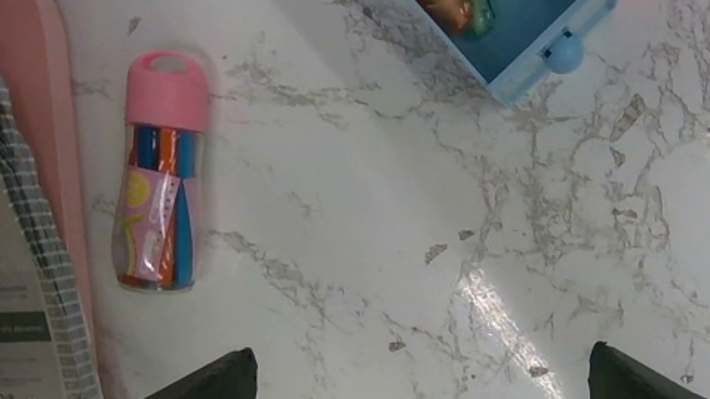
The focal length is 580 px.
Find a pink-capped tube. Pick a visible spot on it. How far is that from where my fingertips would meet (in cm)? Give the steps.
Where the fingertips would meet: pixel (419, 361), depth ≈ 14.9 cm
Pink-capped tube: pixel (162, 171), depth ≈ 32.1 cm
Forward = object depth - fingertip depth = 32.1 - 14.9 = 17.2 cm
Right of the fingertips ≈ -14.5 cm
Down from the fingertips ≈ -8.3 cm
Distance = sqrt(forward^2 + right^2 + down^2) = sqrt(17.2^2 + (-14.5)^2 + (-8.3)^2) = 24.0 cm
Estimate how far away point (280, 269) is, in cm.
35.8
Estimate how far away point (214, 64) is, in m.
0.343
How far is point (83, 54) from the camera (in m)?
0.356
